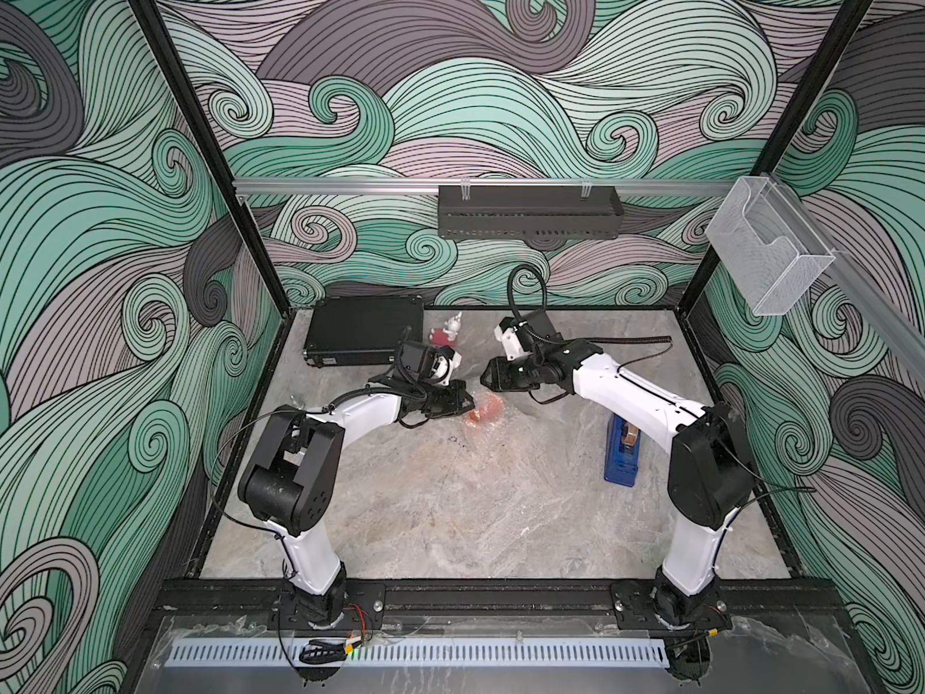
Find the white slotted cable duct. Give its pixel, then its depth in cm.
(181, 652), 70.9 cm
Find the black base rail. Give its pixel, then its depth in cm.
(182, 605), 76.1 cm
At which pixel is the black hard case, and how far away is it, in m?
(348, 323), 1.134 m
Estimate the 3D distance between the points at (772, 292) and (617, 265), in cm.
43.4
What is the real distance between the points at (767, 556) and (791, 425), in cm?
26.8
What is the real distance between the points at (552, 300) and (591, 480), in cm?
55.0
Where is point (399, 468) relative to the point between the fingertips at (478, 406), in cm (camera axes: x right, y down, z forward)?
-17.2, 13.6, 0.9
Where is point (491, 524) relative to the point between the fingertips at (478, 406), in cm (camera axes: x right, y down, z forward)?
2.5, 22.7, -6.8
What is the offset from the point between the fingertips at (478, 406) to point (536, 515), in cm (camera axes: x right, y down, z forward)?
11.7, 21.3, -5.7
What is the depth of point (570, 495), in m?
0.883
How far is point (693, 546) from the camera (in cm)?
57.5
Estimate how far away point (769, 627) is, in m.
0.718
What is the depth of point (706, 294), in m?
1.182
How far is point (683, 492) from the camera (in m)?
0.509
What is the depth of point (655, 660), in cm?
70.1
